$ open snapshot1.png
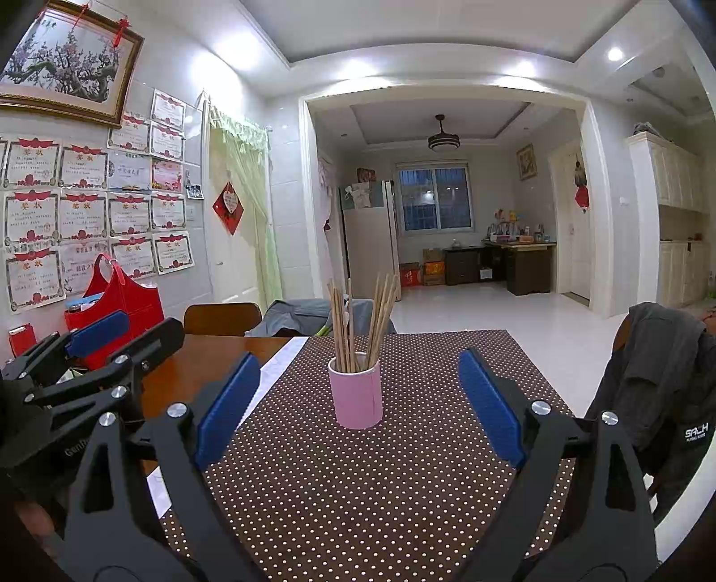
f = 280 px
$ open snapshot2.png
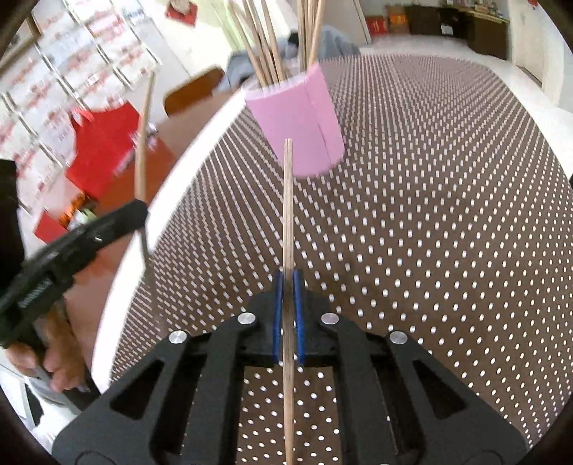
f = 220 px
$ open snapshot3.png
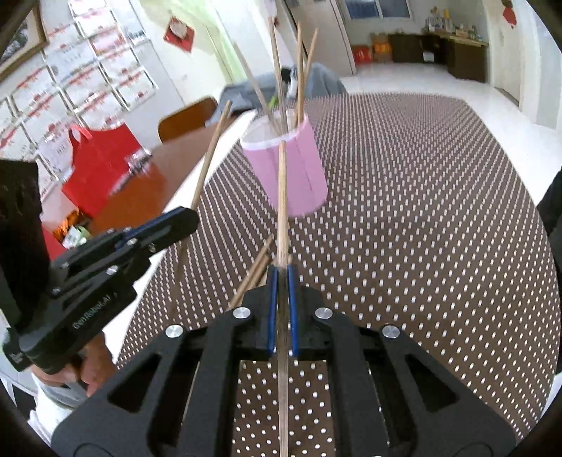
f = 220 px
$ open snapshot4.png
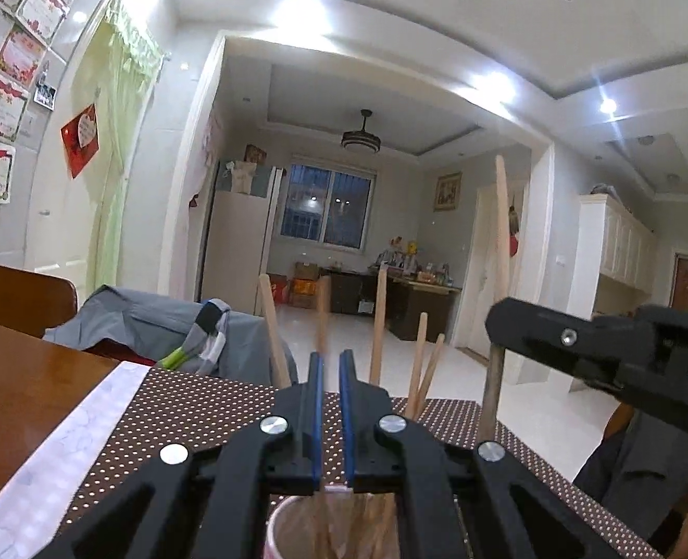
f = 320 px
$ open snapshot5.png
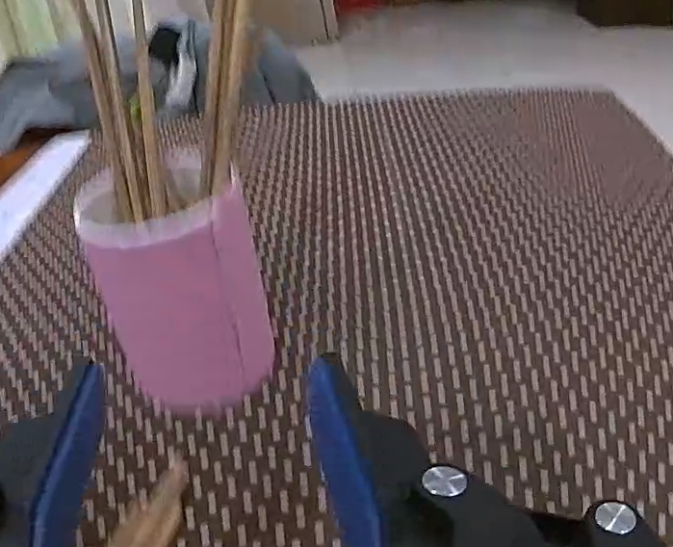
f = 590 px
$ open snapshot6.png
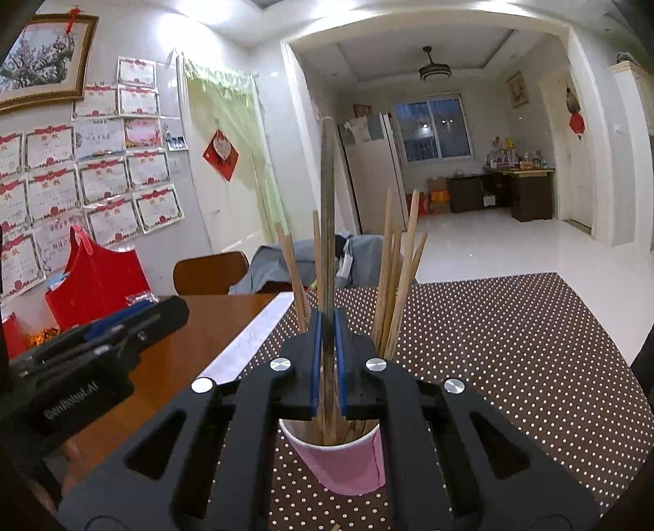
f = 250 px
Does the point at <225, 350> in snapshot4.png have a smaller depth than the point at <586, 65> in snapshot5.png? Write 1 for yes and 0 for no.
1
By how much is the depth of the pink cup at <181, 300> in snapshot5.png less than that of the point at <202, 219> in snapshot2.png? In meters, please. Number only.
0.11
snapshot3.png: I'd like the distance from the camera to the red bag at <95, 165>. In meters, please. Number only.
0.67
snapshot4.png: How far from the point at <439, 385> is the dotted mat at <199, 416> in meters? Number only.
2.34
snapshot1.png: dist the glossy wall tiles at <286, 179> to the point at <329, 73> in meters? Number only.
1.12
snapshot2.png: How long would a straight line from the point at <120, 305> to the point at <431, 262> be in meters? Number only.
0.49
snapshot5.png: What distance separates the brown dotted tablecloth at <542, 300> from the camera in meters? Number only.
0.31
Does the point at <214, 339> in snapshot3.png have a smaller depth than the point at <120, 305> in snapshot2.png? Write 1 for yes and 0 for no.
1
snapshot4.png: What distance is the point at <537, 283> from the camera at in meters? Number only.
2.47
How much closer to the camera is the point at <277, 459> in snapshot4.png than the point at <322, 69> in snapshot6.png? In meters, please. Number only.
2.71
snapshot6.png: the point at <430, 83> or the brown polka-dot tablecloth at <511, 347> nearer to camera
brown polka-dot tablecloth at <511, 347>
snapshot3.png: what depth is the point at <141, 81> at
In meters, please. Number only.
1.04
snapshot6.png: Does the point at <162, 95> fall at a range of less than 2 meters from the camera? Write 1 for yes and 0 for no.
1
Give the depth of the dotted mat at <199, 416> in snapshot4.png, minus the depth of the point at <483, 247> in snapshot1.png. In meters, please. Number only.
-3.87
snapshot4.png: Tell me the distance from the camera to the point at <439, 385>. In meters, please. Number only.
2.38
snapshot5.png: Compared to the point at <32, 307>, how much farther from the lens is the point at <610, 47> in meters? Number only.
2.56
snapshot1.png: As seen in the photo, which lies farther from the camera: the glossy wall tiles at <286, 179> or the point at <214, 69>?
glossy wall tiles at <286, 179>
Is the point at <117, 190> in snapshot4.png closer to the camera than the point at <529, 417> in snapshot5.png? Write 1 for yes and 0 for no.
0
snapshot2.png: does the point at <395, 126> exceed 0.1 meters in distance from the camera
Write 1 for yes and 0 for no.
1
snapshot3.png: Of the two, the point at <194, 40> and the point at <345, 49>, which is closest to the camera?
point at <194, 40>
